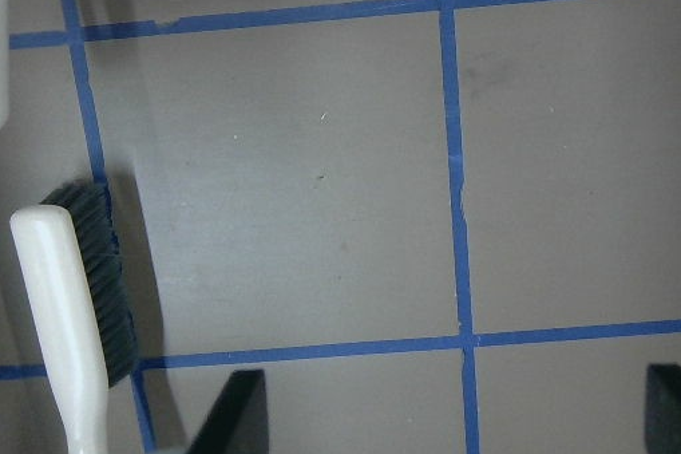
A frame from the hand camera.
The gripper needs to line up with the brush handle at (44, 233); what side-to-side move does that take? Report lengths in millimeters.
left by 234 millimeters
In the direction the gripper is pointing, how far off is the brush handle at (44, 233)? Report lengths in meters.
0.213 meters
